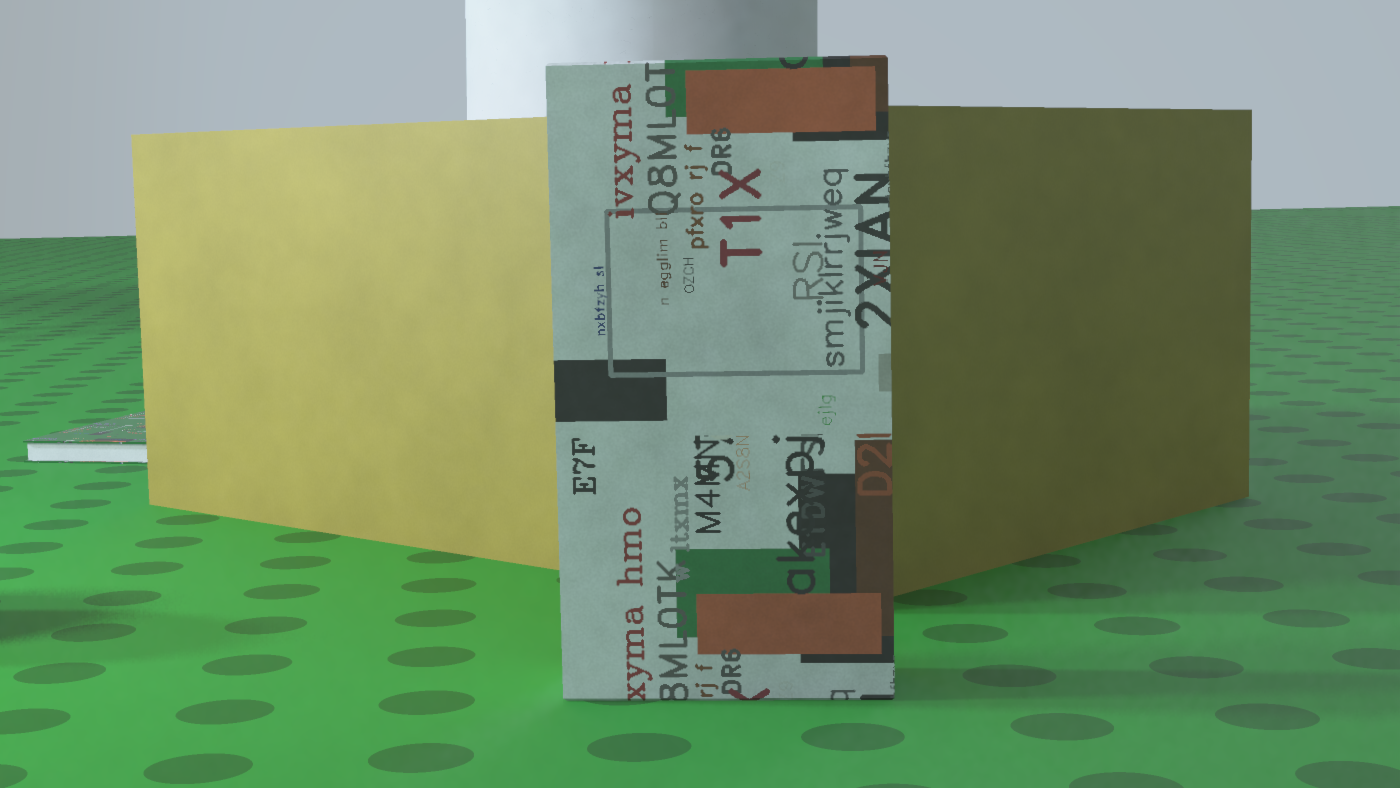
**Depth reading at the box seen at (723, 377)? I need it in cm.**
58.3

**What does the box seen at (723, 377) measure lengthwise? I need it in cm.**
17.9

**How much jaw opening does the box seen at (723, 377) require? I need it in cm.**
9.4

